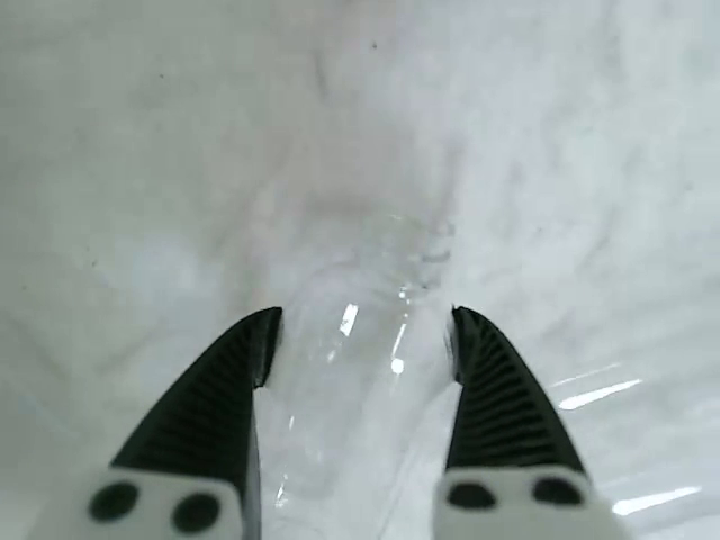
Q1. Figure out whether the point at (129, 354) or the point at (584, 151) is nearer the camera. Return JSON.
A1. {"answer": "point at (584, 151)"}

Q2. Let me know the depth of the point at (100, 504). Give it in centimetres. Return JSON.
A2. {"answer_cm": 7.0}

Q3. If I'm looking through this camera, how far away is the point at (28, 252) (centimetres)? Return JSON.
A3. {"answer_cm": 13.6}

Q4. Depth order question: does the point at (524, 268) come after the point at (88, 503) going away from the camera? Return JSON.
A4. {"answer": true}

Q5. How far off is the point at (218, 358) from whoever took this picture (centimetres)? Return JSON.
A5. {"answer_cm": 11.0}

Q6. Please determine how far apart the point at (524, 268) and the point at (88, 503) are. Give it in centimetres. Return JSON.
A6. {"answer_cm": 10.9}

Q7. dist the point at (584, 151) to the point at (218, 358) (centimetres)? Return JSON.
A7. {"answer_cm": 9.9}

